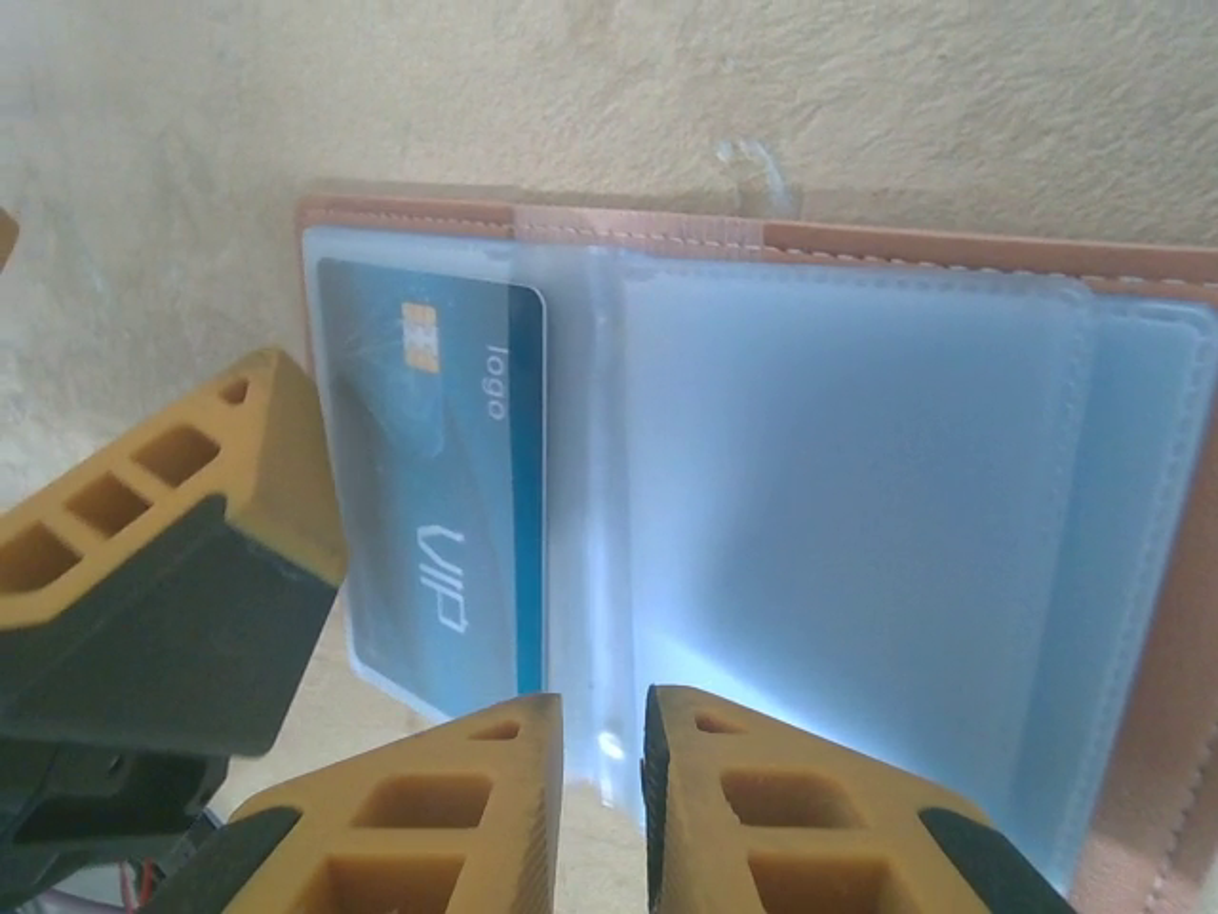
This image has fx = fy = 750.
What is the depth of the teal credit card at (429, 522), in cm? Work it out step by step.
True size ≈ 8.2 cm
Opposite edges: (429, 275), (429, 713)
Size in pixels = 713 - 275 = 438 px
Depth = focal length × true size / size in pixels = 750 × 8.2 / 438 = 14.0 cm
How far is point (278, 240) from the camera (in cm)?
16.2
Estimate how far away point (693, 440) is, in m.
0.11
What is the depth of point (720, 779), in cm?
7.0
